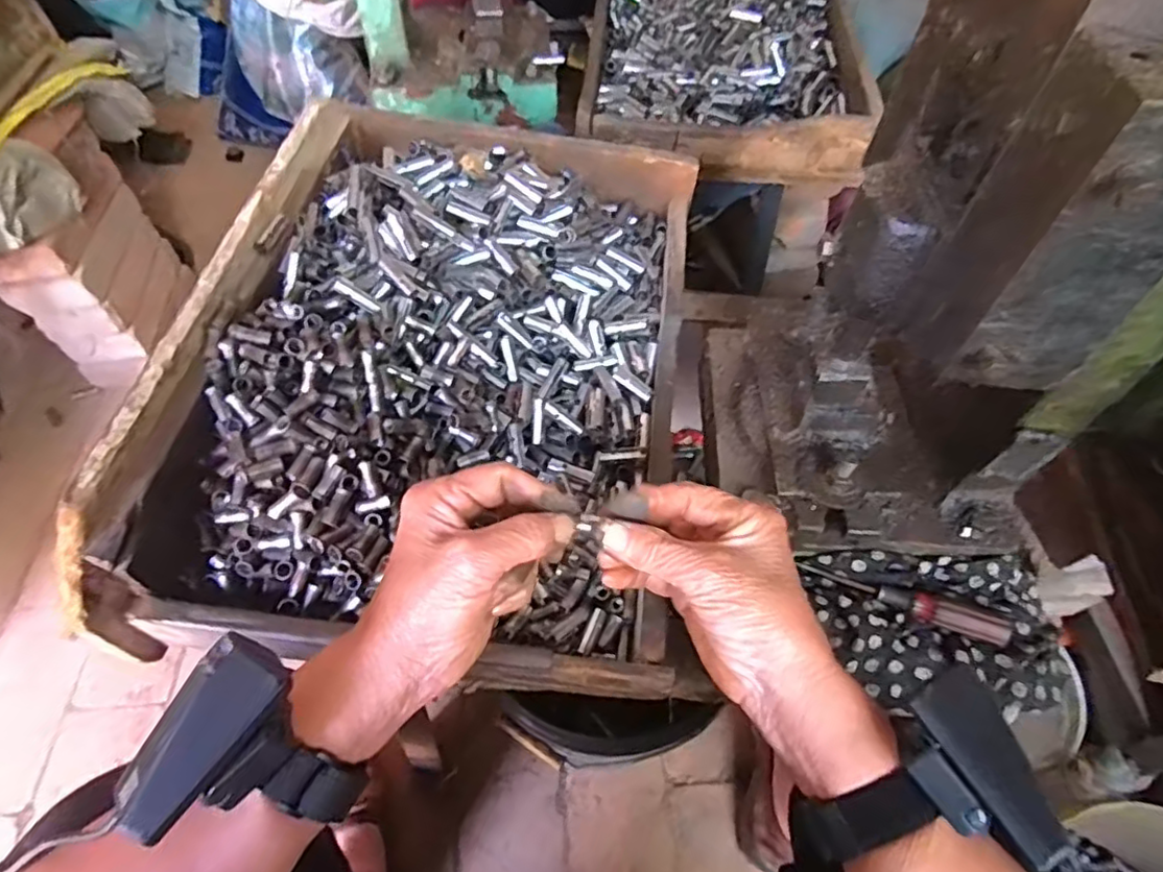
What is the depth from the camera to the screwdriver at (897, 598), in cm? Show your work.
Edge pixels: (798, 564), (1013, 637)
True size across the line of sight ~ 16.6 cm
Size in the image = sqrt((1013 - 798)**2 + (637 - 564)**2) = 227 px
Focal length ~ 650 px
Distance from the camera = focal length * true size / size in the image = 650 * 16.6 / 227 = 47.5 cm
